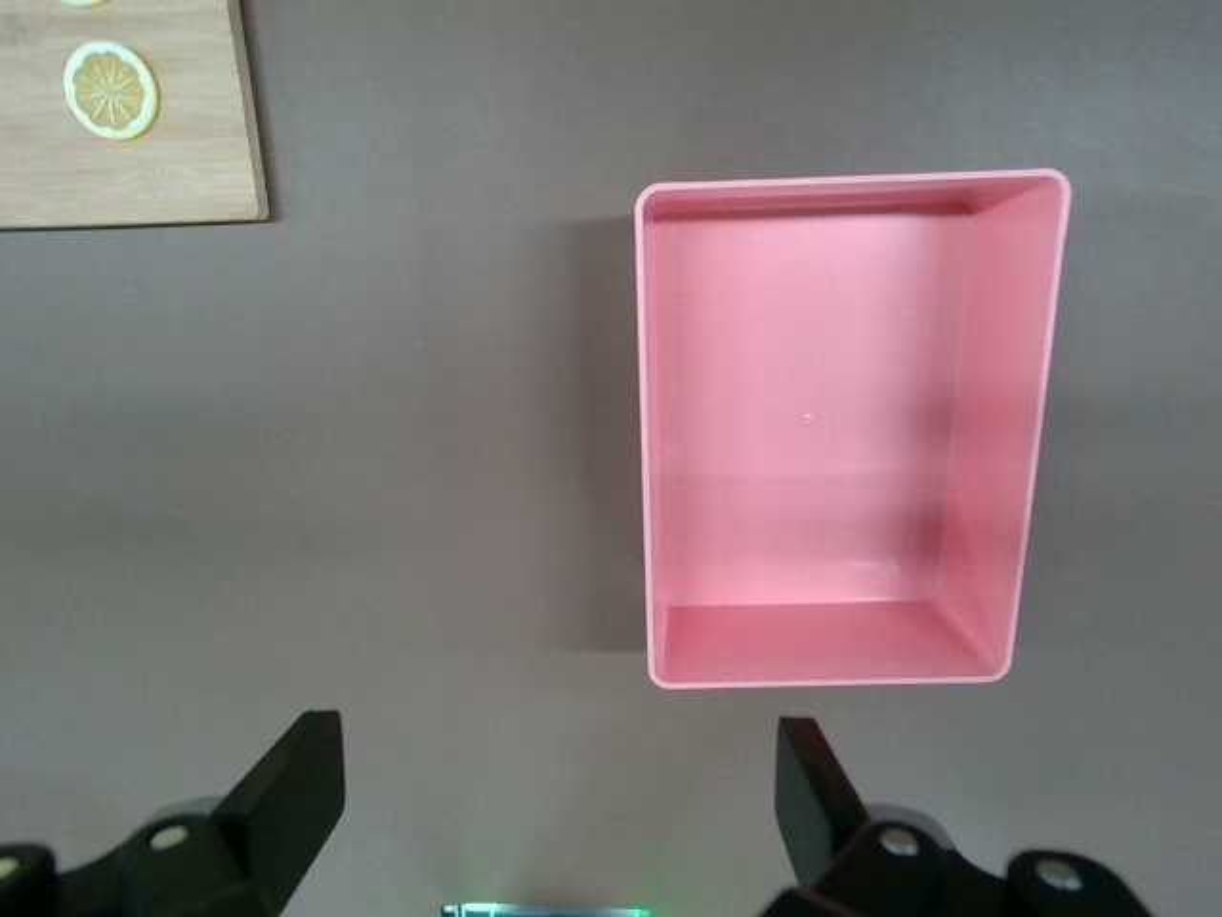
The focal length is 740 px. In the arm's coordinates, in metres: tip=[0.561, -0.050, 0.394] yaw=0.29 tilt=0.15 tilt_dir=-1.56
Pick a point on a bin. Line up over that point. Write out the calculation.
Bin: at (844, 426)
Where the gripper would land: (616, 405)
Gap right in the picture ~ 0.169 m
Gap up in the picture ~ -0.017 m
Picture right, in the arm's axes = (cos(yaw), sin(yaw)) = (cos(0.29), sin(0.29)) = (0.958, 0.286)
Picture up, in the arm's axes = (-sin(yaw), cos(yaw)) = (-0.286, 0.958)
Move = gap right * picture right + gap up * picture up = 0.169 * (0.958, 0.286) + (-0.017) * (-0.286, 0.958) = (0.167, 0.032) m
New position = tip + move = (0.561, -0.050) + (0.167, 0.032) = (0.728, -0.018) m
Distance to move = sqrt(0.167**2 + 0.032**2) = 0.170 m
Already lined up (within 0.02 m)? 0.170 >= 0.02, so no
